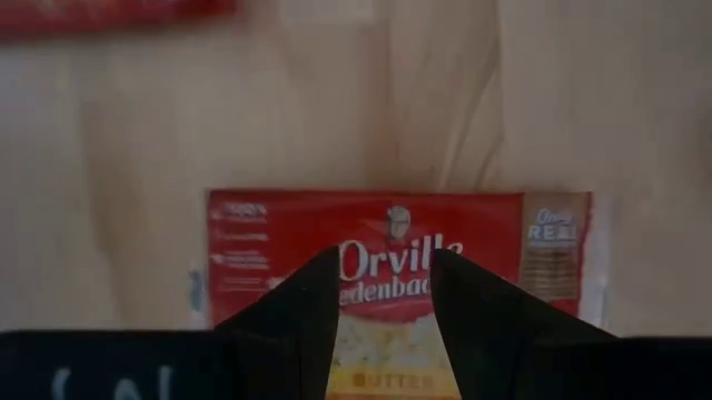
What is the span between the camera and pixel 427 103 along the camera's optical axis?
154mm

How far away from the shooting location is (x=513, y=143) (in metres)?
0.16

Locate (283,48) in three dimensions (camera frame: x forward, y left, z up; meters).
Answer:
(0.151, 0.032, 0.065)

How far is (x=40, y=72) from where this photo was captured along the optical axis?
0.15m

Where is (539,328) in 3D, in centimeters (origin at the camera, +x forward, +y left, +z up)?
(6.0, -3.0, -2.1)

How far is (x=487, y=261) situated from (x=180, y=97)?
0.15 m

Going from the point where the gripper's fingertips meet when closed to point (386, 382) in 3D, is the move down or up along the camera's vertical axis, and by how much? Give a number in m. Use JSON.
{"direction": "down", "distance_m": 0.060}

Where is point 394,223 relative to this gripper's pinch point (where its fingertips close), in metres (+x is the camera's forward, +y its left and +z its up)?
(0.035, -0.004, 0.011)

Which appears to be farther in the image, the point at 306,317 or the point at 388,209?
the point at 388,209

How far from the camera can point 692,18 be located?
148mm

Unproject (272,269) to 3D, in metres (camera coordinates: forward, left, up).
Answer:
(0.148, 0.036, -0.027)

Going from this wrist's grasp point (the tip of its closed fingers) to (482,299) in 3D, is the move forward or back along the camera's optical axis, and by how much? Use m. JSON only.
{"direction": "back", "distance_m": 0.037}

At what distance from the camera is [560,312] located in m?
0.07

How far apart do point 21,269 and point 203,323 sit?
0.285 ft

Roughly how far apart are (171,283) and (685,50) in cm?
24.6

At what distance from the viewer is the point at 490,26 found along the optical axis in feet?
0.49

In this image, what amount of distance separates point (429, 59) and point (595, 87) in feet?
0.24

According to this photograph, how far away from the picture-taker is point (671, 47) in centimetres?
15.0

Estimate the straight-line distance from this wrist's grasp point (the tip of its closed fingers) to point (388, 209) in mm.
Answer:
38

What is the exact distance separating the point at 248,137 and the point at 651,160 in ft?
0.58

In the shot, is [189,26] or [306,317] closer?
[306,317]

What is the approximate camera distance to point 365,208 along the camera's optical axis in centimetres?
14.4

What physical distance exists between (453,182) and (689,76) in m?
0.11

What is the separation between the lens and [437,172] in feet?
0.52
